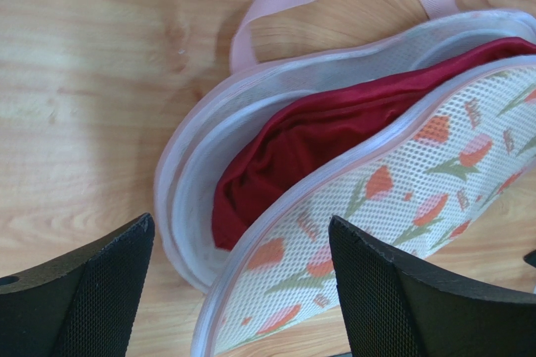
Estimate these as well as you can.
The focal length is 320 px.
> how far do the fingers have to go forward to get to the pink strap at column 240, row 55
10.7 cm
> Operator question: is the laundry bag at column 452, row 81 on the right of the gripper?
Yes
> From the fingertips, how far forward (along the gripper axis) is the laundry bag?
7.9 cm
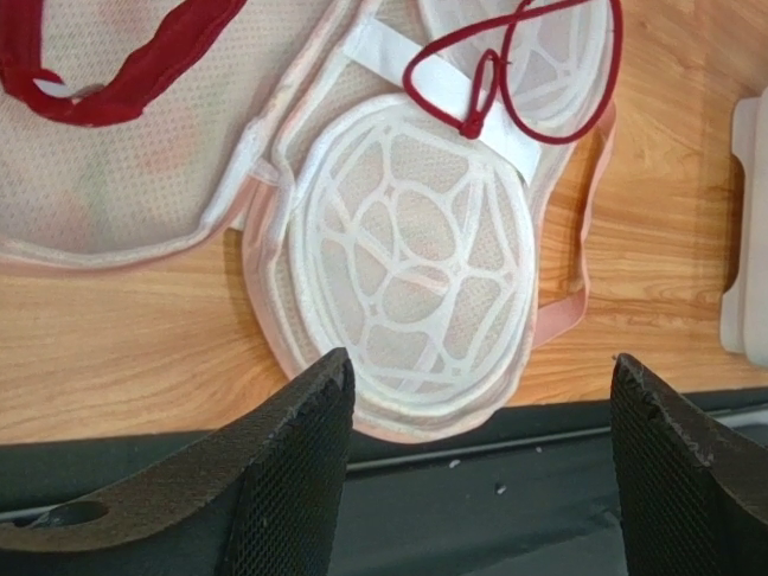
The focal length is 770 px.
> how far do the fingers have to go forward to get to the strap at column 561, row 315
20.4 cm
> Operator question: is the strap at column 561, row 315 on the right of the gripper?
Yes
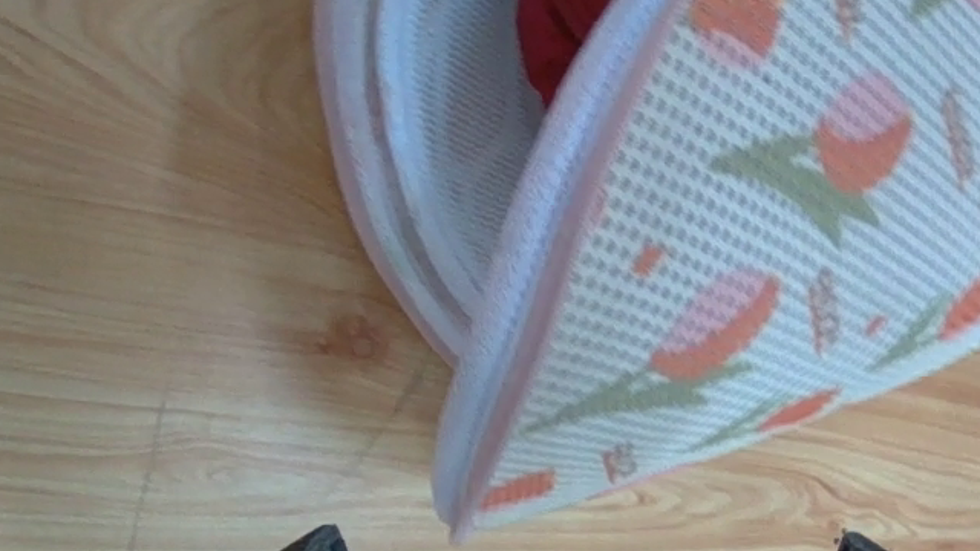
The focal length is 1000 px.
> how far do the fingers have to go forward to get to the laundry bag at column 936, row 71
9.9 cm
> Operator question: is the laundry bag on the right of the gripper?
Yes
